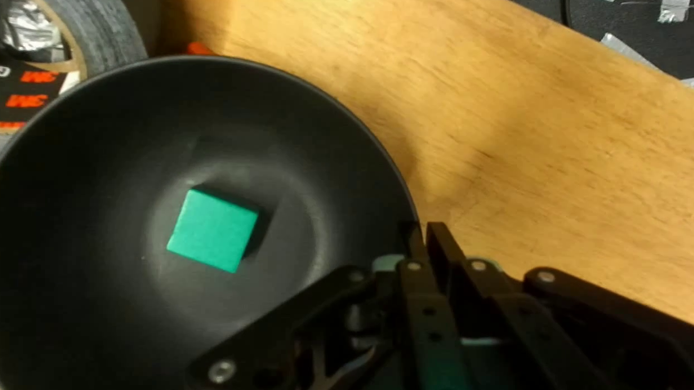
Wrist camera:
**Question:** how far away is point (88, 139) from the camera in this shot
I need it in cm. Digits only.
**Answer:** 16.0

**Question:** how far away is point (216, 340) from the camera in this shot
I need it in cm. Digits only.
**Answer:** 20.9

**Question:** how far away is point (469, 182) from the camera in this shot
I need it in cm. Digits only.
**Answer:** 21.2

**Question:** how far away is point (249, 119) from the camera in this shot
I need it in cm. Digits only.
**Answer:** 17.8

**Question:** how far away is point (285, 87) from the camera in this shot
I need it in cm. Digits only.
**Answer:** 15.2

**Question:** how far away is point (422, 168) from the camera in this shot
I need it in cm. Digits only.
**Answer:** 21.4

